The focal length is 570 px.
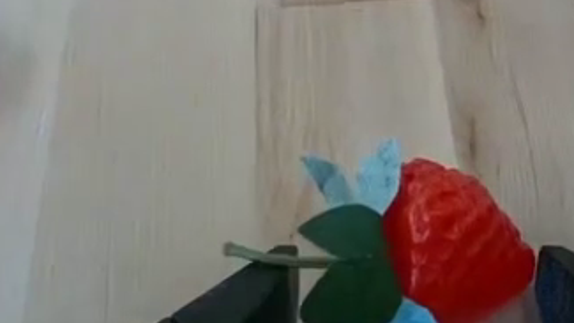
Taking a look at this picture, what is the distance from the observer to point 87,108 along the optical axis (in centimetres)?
13.9

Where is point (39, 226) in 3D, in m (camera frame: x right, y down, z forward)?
(-0.051, 0.014, 0.129)

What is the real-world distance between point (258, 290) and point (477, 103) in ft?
0.226

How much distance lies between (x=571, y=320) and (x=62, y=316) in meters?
0.096

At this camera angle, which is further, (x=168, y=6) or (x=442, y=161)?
(x=168, y=6)

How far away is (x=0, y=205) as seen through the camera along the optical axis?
5.21 inches

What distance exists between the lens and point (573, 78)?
123 millimetres

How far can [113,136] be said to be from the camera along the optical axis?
0.444 ft

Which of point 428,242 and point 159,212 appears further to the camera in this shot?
point 159,212

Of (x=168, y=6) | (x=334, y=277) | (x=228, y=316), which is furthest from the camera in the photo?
(x=168, y=6)

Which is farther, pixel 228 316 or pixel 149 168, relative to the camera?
pixel 149 168

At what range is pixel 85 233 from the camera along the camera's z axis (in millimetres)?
126

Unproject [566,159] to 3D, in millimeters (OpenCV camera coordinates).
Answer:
(60, 0, 116)

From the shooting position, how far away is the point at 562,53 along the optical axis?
0.126m

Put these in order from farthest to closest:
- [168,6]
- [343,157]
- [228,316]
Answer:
1. [168,6]
2. [343,157]
3. [228,316]

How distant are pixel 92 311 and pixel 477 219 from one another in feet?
0.254

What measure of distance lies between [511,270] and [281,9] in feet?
0.273

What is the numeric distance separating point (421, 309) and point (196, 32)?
0.285ft

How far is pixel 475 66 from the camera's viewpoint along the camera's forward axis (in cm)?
12.8

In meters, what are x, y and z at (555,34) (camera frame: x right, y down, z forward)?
(0.064, -0.030, 0.129)

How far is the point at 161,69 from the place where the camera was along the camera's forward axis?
0.141 metres

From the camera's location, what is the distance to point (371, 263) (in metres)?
0.101
